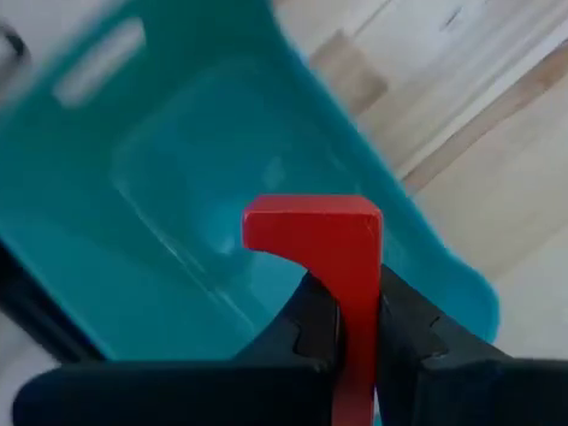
Q: Point (x=190, y=211) — depth? (in inches) Digits only.
A: 9.4
Q: Find the depth of point (x=406, y=128). (in inches) Digits only.
A: 8.9
Q: How far is point (x=558, y=354) away from point (x=406, y=128)? (in inches) Digits only.
A: 7.4
Q: Point (x=226, y=264) is how far from the camera? (in inches) Digits only.
A: 9.5
Q: What distance separates point (x=213, y=81) from point (x=179, y=37)? (in inches) Digits only.
A: 1.1
Q: distance from point (x=190, y=211) to point (x=226, y=264)? (in inches) Digits only.
A: 1.5
